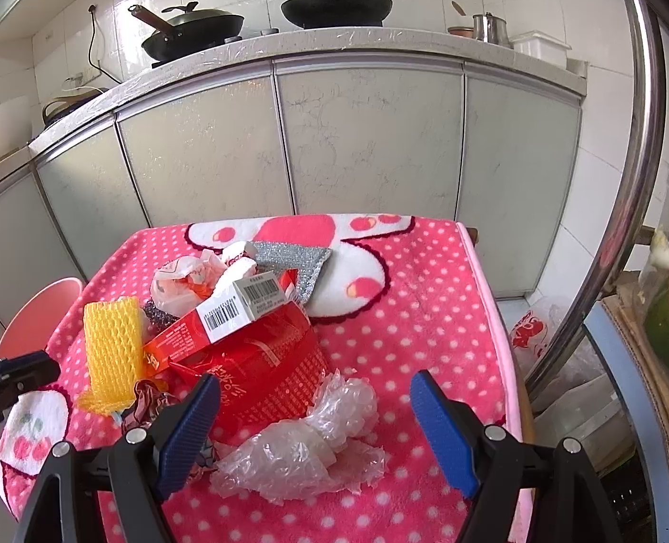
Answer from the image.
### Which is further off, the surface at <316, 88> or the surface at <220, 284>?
surface at <316, 88>

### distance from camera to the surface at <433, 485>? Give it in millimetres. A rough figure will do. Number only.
129

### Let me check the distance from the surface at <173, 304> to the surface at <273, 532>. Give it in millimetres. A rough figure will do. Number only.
176

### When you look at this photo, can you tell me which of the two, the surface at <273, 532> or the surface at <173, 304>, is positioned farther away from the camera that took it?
surface at <173, 304>

